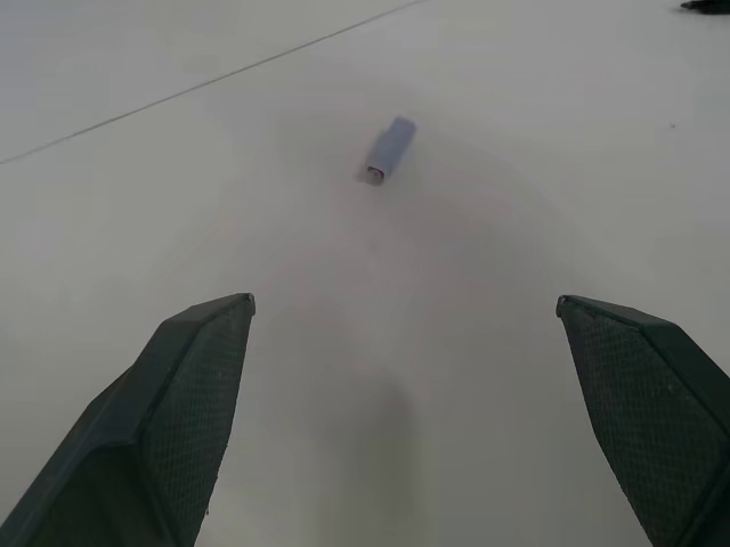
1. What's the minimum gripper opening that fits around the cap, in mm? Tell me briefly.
Just about 14 mm.
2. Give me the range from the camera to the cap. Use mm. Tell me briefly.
Estimated at 195 mm.
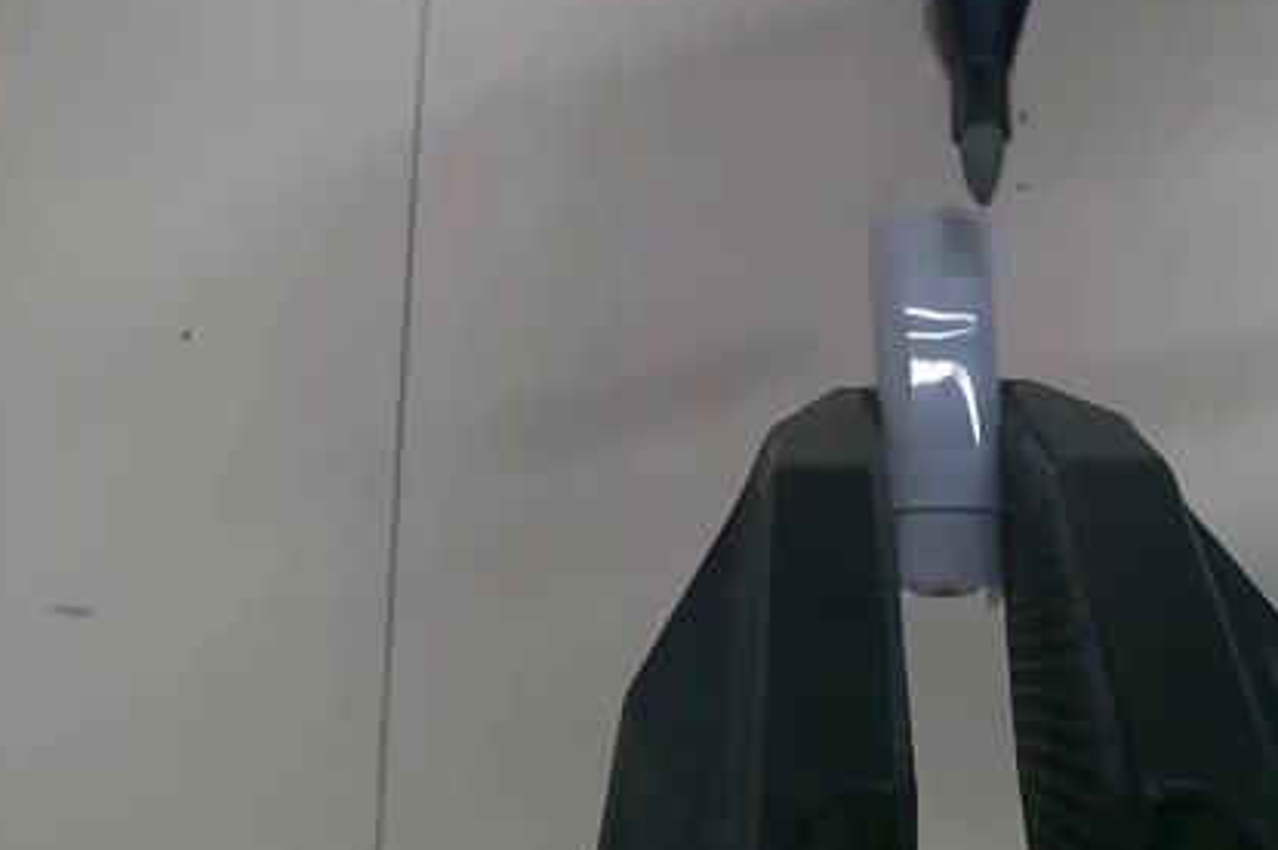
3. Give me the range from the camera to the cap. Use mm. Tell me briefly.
Estimated at 94 mm.
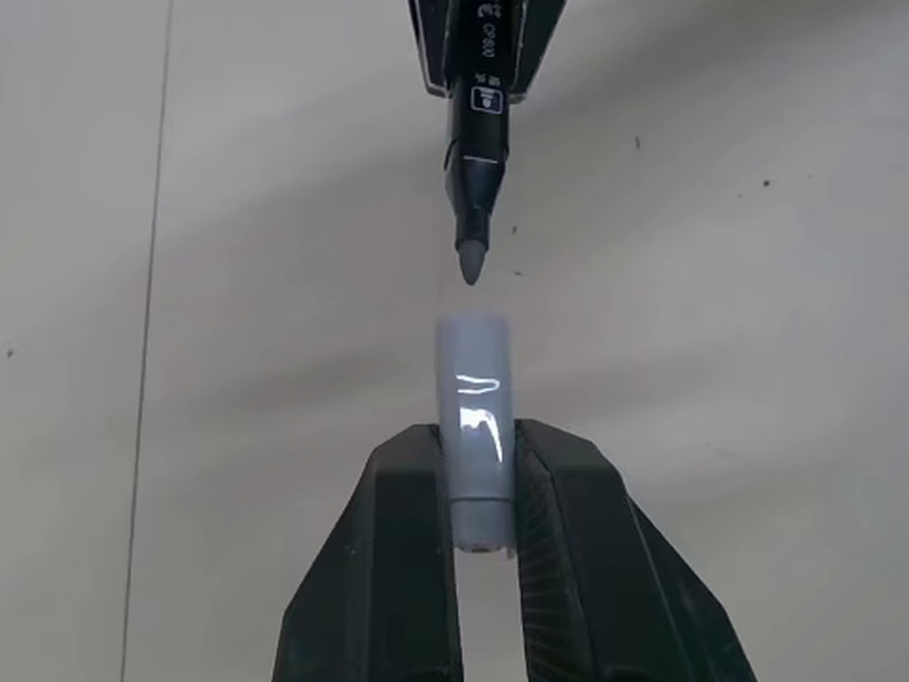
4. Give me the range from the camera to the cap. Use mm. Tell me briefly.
Estimated at 94 mm.
